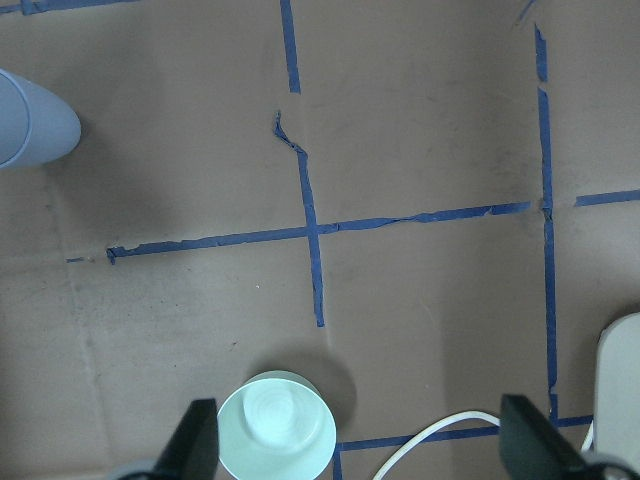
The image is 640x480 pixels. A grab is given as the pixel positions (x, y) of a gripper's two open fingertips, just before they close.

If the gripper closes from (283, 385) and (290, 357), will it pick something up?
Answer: Yes

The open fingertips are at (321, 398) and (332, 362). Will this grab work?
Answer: No

